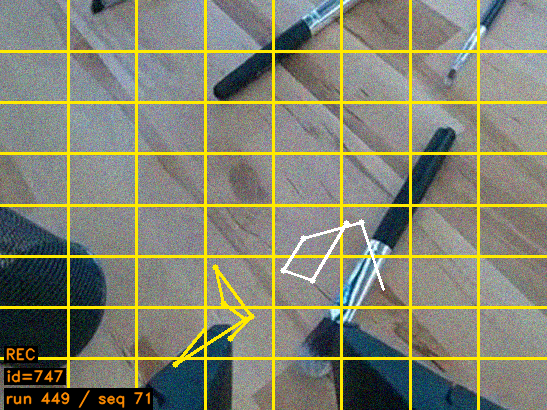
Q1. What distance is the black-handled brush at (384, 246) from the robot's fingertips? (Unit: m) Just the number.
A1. 0.147

